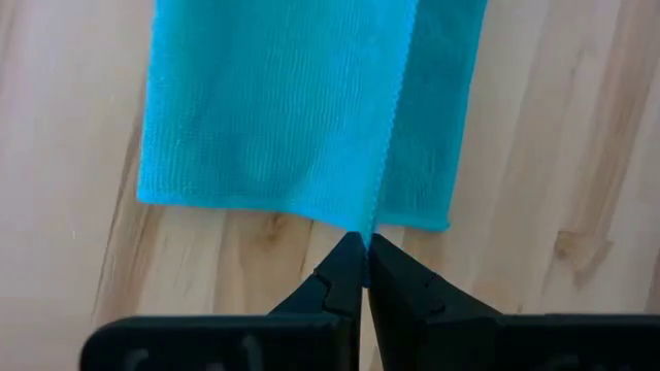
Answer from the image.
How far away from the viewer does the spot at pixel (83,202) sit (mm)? About 136 mm
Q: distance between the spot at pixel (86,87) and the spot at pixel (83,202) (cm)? About 4.7 cm
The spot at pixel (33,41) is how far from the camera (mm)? About 127 mm
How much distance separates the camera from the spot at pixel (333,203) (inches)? About 5.8 in
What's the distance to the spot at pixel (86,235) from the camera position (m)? About 0.137 m
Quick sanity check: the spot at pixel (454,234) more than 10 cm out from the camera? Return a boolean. True
